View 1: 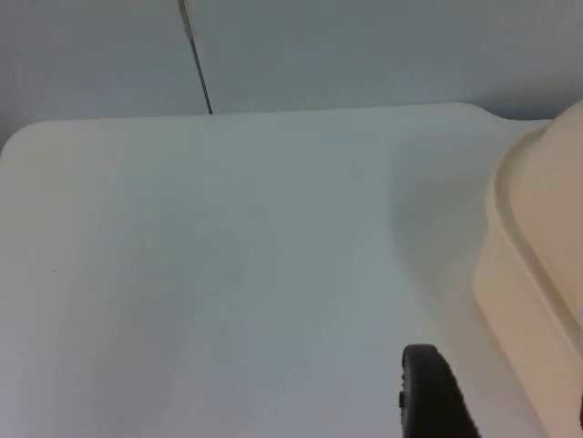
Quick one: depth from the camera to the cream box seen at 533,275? approximately 34.4 centimetres
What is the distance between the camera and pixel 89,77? approximately 56.2 centimetres
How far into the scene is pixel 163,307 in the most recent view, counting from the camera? approximately 48.7 centimetres
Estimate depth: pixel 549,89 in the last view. approximately 58.4 centimetres
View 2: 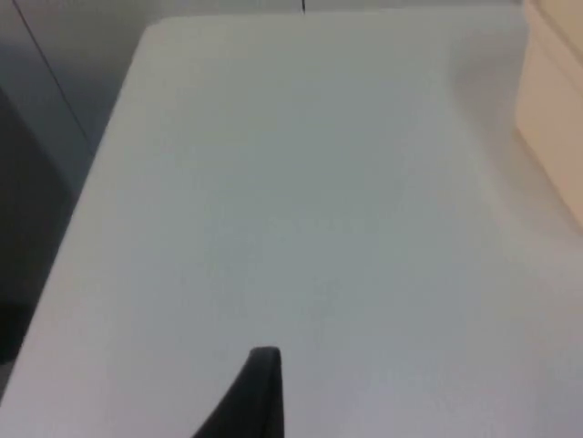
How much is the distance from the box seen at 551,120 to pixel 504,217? approximately 9.6 centimetres
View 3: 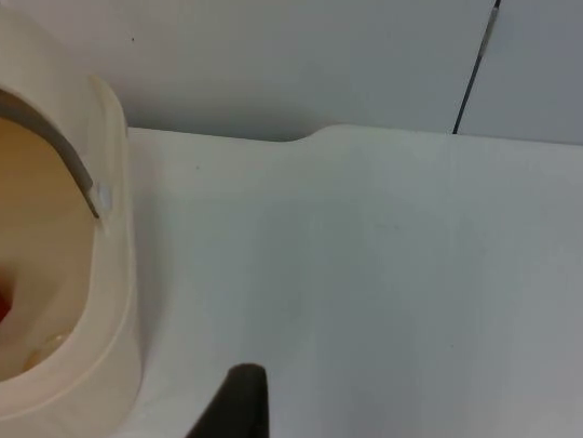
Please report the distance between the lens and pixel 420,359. approximately 49.5 centimetres
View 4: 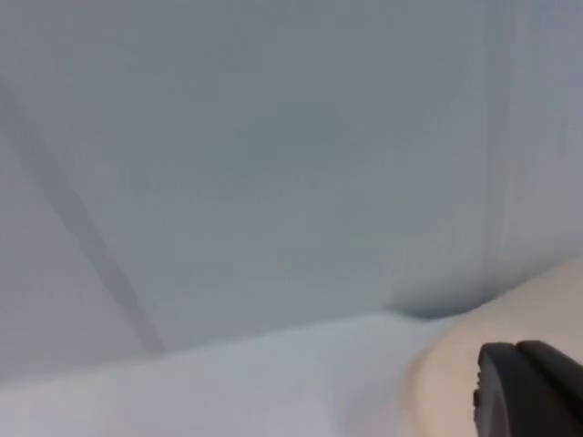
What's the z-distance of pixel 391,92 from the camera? approximately 47.9 centimetres
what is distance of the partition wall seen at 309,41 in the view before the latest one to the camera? approximately 54.3 centimetres
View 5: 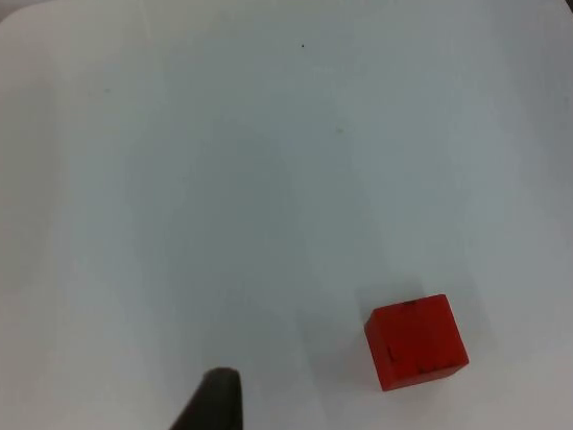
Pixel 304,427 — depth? approximately 43.6 centimetres
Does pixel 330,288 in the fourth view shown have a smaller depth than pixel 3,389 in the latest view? no
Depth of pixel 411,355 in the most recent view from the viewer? approximately 41.0 centimetres
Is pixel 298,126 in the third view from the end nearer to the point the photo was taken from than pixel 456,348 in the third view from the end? no
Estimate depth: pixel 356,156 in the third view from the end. approximately 60.8 centimetres
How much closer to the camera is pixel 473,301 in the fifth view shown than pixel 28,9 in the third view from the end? 7.5 centimetres
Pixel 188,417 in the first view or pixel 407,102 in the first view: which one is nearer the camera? pixel 188,417 in the first view
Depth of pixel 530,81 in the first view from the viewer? approximately 57.5 centimetres
